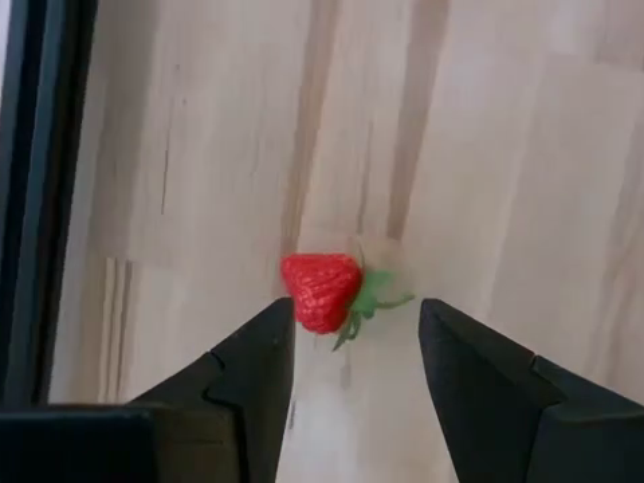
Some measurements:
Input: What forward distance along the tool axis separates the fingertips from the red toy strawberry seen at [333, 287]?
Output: 1.9 in
